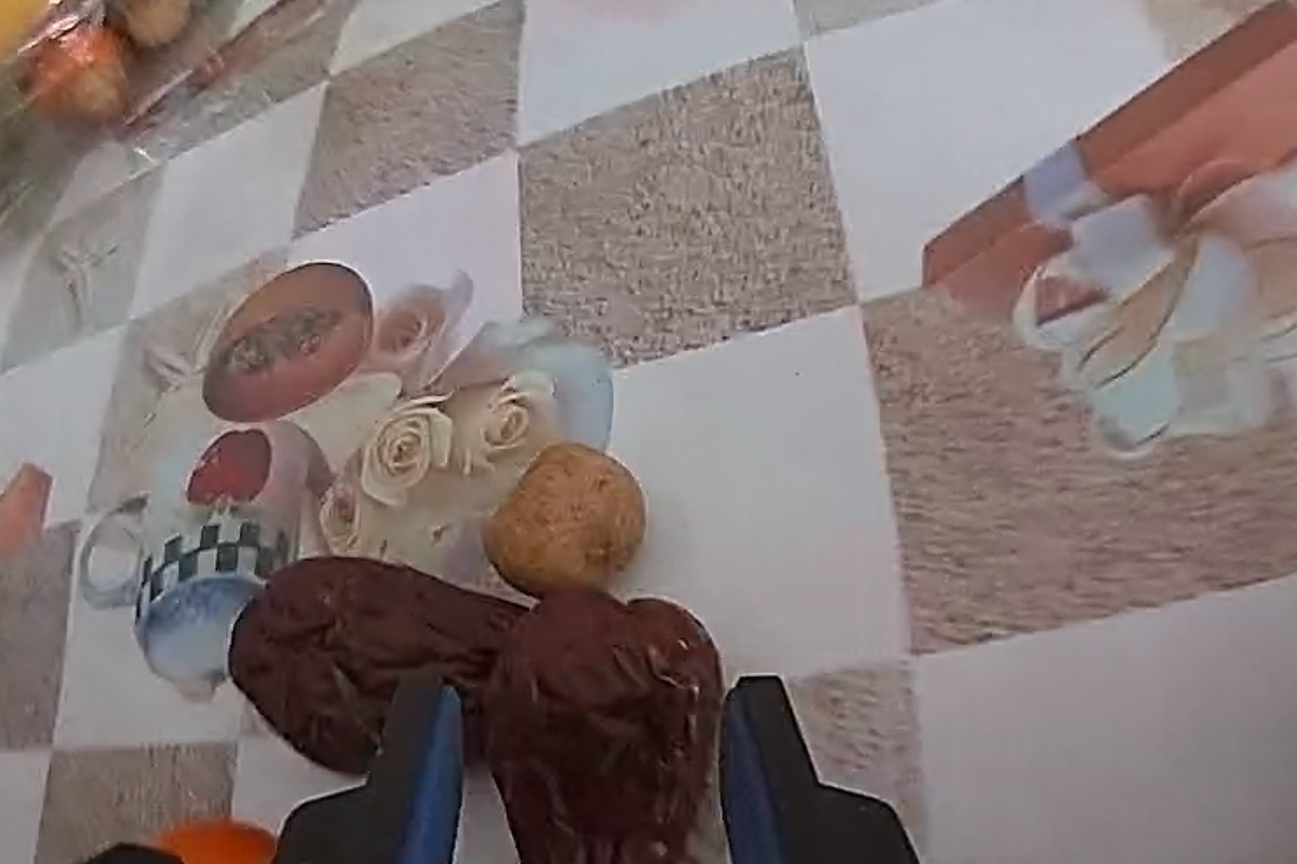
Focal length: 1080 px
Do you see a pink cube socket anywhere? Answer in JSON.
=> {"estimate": false}
